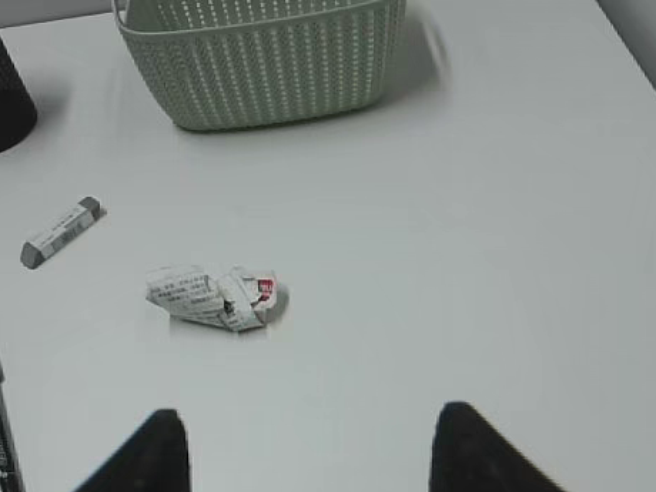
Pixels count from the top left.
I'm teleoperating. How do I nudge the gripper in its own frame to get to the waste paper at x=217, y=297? Left 0.050 metres, down 0.083 metres, forward 0.271 metres
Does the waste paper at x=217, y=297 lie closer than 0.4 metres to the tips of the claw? Yep
